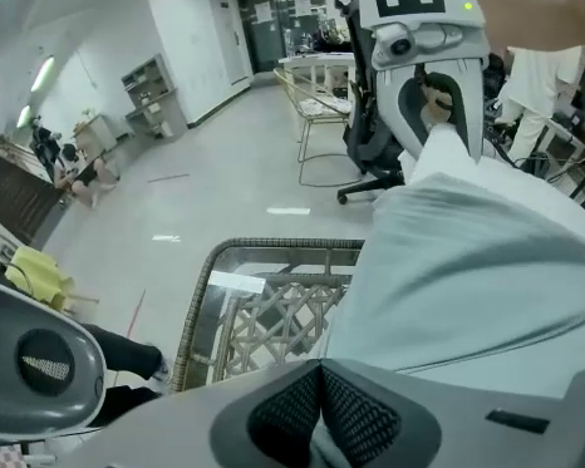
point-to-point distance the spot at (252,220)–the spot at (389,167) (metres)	0.88
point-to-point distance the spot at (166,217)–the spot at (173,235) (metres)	0.28
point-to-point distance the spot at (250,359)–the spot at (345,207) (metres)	1.14
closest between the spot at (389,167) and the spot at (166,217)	spot at (389,167)
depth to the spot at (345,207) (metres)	1.21
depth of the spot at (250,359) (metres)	0.19
